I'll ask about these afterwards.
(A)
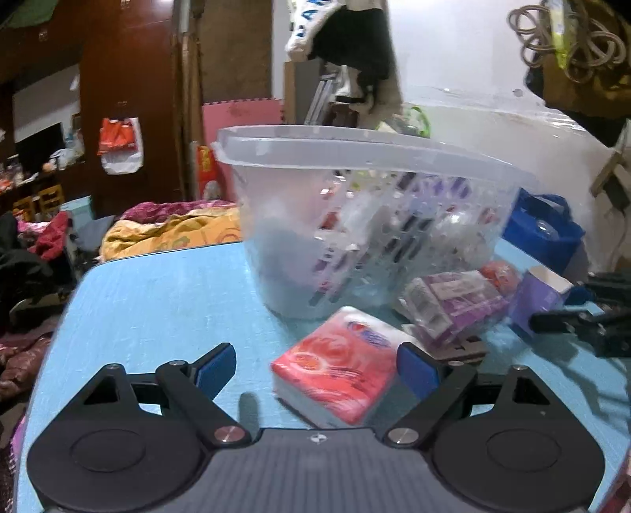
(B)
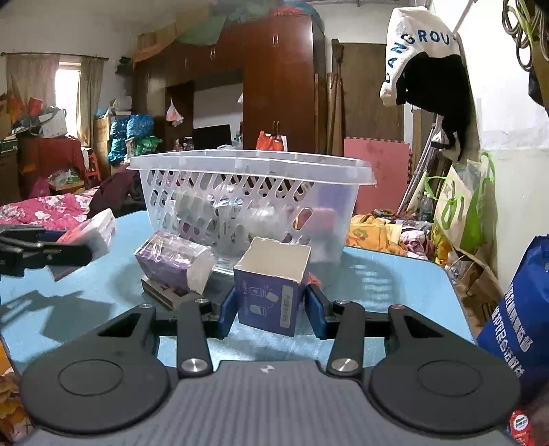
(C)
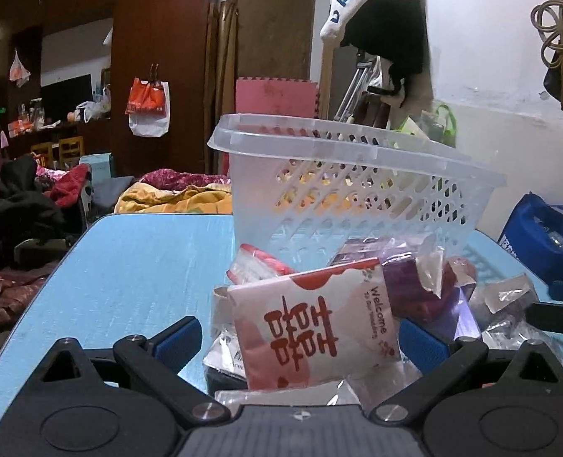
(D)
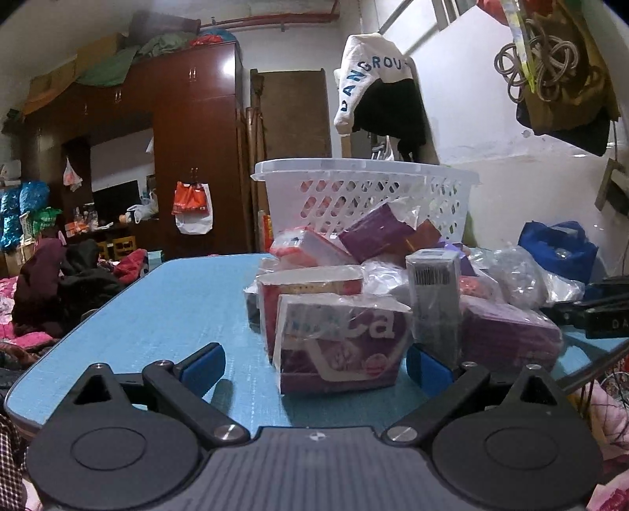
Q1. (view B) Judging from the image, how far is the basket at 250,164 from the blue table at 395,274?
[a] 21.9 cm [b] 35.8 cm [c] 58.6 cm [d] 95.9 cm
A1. [a]

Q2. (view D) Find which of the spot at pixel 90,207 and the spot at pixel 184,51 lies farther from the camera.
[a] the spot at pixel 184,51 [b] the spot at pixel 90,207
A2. [b]

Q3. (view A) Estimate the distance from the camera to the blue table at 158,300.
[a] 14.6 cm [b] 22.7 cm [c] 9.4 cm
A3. [b]

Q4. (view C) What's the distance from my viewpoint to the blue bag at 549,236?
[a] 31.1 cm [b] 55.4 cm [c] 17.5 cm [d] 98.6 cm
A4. [b]

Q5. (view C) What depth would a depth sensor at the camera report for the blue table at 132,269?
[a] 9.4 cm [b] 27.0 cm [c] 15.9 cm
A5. [b]

